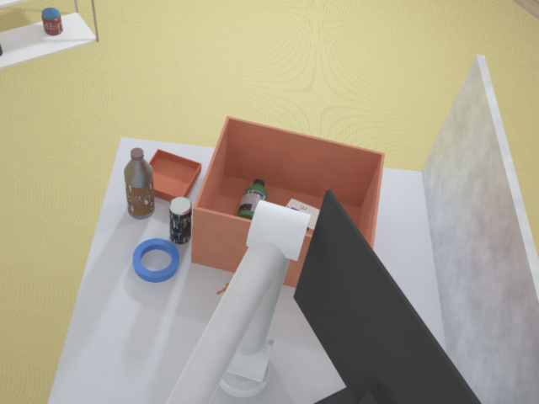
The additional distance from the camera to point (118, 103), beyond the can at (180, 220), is 1.3 m.
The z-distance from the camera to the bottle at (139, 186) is 1.5 m.
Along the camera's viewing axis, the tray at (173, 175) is 1.7 m out.
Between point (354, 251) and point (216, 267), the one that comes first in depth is point (354, 251).
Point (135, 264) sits 1.5 m from the camera.
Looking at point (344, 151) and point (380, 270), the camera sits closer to point (380, 270).
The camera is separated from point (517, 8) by 3.6 m.
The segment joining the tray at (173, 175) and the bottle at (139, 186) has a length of 0.2 m.
